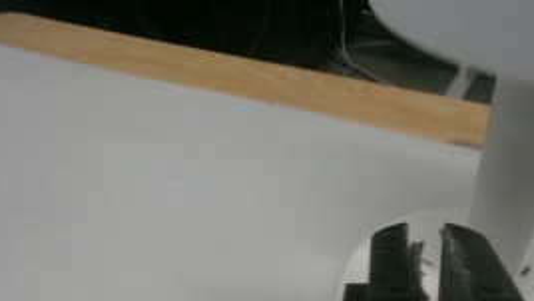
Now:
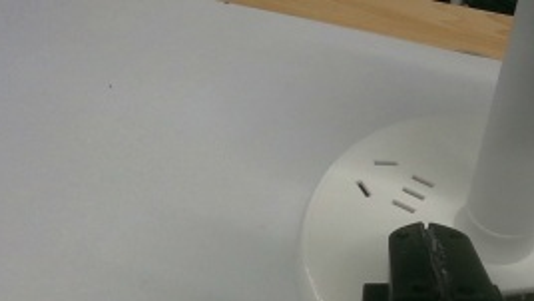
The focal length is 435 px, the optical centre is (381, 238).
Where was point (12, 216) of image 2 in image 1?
[113, 280]
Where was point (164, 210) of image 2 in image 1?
[226, 277]
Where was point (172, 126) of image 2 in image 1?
[230, 209]
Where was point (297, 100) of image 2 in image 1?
[327, 188]
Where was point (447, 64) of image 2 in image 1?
[448, 157]
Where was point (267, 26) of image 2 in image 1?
[303, 124]
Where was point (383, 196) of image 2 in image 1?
hidden
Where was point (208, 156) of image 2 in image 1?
[258, 234]
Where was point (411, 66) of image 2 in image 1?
[419, 158]
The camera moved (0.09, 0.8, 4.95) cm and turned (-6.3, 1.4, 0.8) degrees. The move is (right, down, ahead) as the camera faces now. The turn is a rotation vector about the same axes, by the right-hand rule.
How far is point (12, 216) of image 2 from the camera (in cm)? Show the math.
Same point in image 1: (113, 280)
Lens distortion: small
Without the rotation = (113, 280) rotated by (6.3, -1.4, -0.8) degrees = (100, 236)
Parallax in x = 100 - 12 = 88 px
Pixels from centre = 100 - 381 = -281 px
Depth = (focal length * move right - pixels from centre * move ahead) / parallax = (435 * 0.09 - (-281) * 4.95) / 88 = (39.15 - (-1390.95)) / 88 = 1430.1 / 88 = 16.3 cm
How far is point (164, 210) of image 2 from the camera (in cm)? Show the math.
Same point in image 1: (226, 277)
Lens distortion: small
Without the rotation = (226, 277) rotated by (6.3, -1.4, -0.8) degrees = (215, 231)
Parallax in x = 215 - 164 = 51 px
Pixels from centre = 215 - 381 = -166 px
Depth = (focal length * move right - pixels from centre * move ahead) / parallax = (435 * 0.09 - (-166) * 4.95) / 51 = (39.15 - (-821.7)) / 51 = 860.85 / 51 = 16.9 cm
